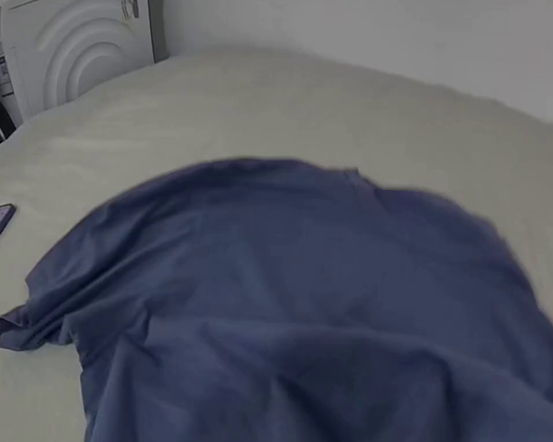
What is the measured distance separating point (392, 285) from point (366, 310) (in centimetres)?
3.5

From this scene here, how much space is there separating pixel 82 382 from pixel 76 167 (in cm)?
32.9

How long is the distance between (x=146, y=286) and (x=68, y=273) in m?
0.076

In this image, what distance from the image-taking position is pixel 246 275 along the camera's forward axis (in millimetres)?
254

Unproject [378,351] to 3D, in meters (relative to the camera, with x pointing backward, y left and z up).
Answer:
(-0.178, -0.061, -0.077)

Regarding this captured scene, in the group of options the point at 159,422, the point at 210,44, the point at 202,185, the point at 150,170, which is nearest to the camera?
the point at 159,422

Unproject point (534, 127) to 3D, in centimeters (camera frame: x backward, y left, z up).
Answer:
(-63.4, -61.0, 27.6)

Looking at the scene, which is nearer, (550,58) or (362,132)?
(362,132)

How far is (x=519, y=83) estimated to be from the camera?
773 millimetres

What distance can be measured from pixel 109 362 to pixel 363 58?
1.051 metres

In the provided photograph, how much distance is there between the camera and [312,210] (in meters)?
0.310

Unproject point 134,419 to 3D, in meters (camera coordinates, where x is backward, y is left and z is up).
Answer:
(-0.164, 0.092, -0.114)

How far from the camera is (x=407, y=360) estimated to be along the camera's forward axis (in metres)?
0.172

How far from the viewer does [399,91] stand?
678 millimetres

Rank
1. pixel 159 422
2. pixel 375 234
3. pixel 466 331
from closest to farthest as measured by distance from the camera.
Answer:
pixel 159 422 → pixel 466 331 → pixel 375 234

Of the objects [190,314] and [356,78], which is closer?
[190,314]

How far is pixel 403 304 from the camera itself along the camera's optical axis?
0.748ft

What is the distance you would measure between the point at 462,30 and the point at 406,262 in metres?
0.908

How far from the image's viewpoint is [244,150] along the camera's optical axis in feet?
1.334

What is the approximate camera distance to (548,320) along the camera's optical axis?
203 millimetres

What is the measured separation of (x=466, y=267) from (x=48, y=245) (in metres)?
0.405

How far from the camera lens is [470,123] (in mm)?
561

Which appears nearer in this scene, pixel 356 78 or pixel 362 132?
pixel 362 132
